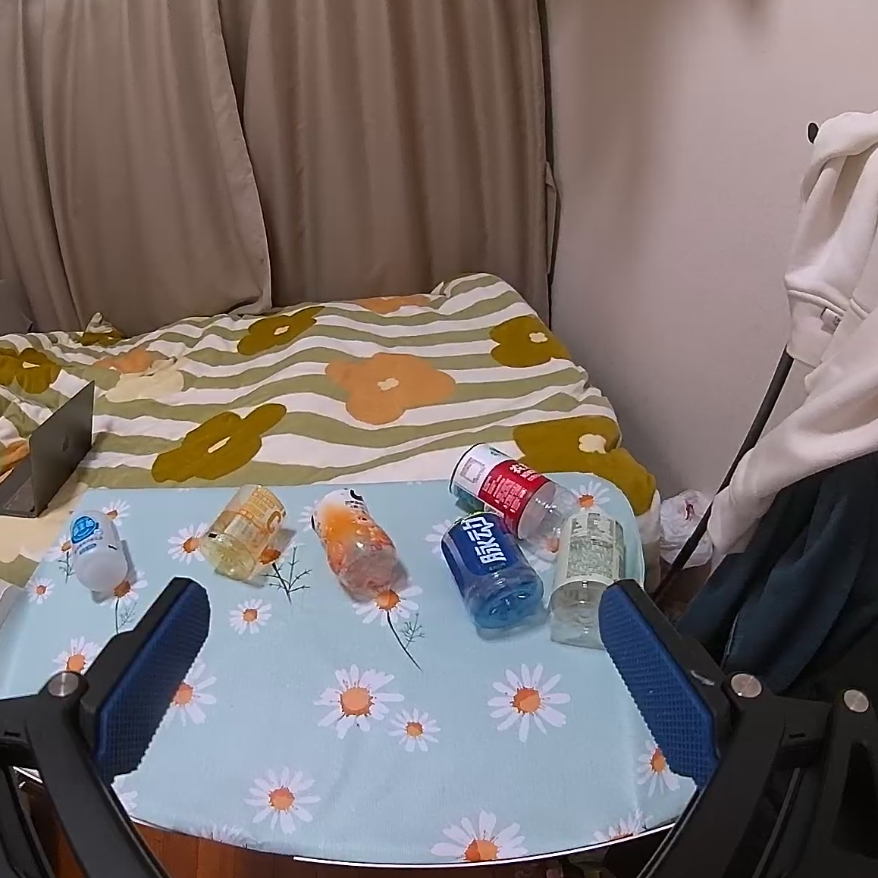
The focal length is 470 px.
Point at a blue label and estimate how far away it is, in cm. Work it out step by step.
Pixel: (484, 546)
Opposite edges: (446, 556), (512, 534)
Size in pixels = √((512 − 446)² + (556 − 534)²) = 70 px
Actual size ≈ 6.1 cm
Distance from the camera = focal length × actual size / size in pixels = 470 × 6.1 / 70 = 41.0 cm
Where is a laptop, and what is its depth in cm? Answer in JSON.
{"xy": [59, 443], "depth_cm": 82.9}
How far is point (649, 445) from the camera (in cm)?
100.1
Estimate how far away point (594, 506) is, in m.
0.48
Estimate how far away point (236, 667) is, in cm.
35.8
